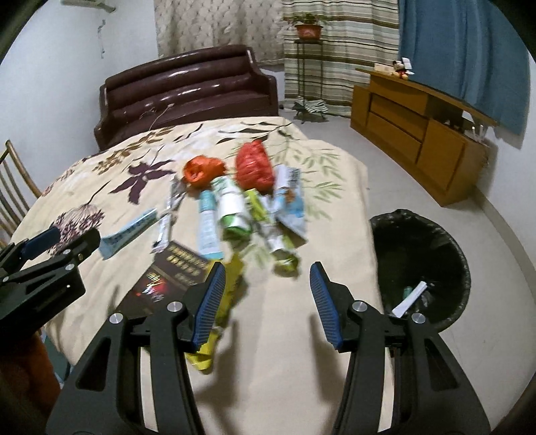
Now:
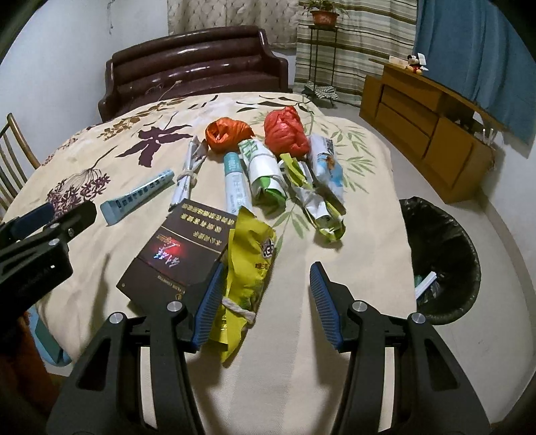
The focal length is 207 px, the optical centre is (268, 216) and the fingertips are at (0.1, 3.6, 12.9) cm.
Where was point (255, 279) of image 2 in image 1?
[223, 308]
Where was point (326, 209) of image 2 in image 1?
[282, 243]
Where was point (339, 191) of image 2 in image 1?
[299, 222]
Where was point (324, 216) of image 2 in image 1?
[278, 250]
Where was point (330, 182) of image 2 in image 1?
[289, 216]
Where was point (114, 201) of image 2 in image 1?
[107, 238]
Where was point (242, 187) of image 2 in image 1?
[212, 225]
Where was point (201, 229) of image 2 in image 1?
[182, 271]
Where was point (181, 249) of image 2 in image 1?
[165, 287]
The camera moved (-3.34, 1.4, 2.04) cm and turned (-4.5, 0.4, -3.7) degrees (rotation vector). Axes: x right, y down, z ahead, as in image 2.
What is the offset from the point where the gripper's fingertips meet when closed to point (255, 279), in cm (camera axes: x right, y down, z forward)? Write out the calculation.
Match in image 1: (223, 308)
Lens distortion: too large to triangulate
Estimated depth: about 11.2 cm
Right of the camera = (x - centre x) * depth / focal length = (255 - 268) * 11.2 / 207 = -0.7 cm
Down from the camera = (y - centre y) * depth / focal length = (279 - 216) * 11.2 / 207 = 3.4 cm
From the fingertips = (right, down, depth) - fingertips = (-0.7, 3.4, 11.2) - (0.1, 3.6, 12.9) = (-0.8, -0.2, -1.7) cm
Would the fingertips close on that exact spot? yes
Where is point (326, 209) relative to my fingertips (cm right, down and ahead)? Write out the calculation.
Match in image 1: (282, 243)
Lens distortion: small
Corrected for the turn = (282, 243) rotated by (4.5, -0.4, 3.7) degrees = (279, 227)
Parallax in x = 279 - 326 = -47 px
Pixels from centre = 279 - 268 = 11 px
Depth = (focal length * move right - pixels from centre * move ahead) / parallax = (207 * (-3.34) - 11 * 2.04) / (-47) = (-691.38 - 22.44) / (-47) = -713.82 / (-47) = 15.2 cm
Right of the camera = (x - centre x) * depth / focal length = (326 - 268) * 15.2 / 207 = 4.3 cm
Down from the camera = (y - centre y) * depth / focal length = (209 - 216) * 15.2 / 207 = -0.5 cm
From the fingertips = (right, down, depth) - fingertips = (4.3, -0.5, 15.2) - (0.1, 3.6, 12.9) = (4.2, -4.1, 2.3) cm
Would the fingertips close on that exact spot? no
